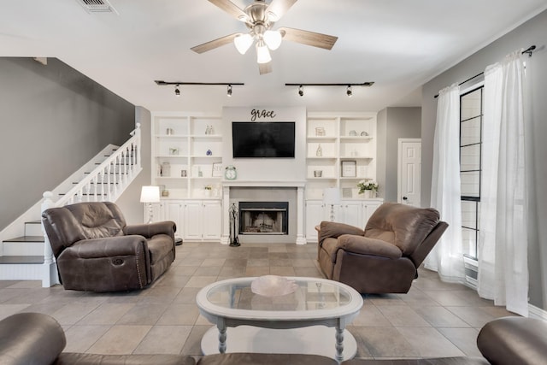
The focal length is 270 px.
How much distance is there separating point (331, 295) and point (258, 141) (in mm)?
3829

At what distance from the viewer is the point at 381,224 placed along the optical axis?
3.36m

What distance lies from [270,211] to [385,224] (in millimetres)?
2664

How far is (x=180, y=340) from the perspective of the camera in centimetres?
207

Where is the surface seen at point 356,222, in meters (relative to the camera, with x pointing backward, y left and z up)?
(-5.44, -1.69, -0.81)

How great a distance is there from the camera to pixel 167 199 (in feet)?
18.0

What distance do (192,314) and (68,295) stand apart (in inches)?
60.3

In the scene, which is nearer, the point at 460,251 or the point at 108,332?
the point at 108,332

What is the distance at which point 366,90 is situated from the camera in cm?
435

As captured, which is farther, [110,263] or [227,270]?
[227,270]

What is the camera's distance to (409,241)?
9.12 ft

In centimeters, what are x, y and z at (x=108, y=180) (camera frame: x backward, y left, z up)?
(-443, 271, 3)

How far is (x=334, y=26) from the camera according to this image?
99.8 inches

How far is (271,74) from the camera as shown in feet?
12.3

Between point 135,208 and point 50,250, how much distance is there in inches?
79.8

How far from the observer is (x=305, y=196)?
5539 millimetres

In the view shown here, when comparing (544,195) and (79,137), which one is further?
(79,137)

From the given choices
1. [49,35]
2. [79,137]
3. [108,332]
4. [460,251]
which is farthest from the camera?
[79,137]

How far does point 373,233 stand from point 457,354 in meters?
1.56

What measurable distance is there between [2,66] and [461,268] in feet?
22.0

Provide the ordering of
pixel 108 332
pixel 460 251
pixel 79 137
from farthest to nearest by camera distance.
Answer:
pixel 79 137, pixel 460 251, pixel 108 332

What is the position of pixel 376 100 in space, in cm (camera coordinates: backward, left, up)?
(-488, -187, 149)

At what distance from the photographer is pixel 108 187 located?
4.44m
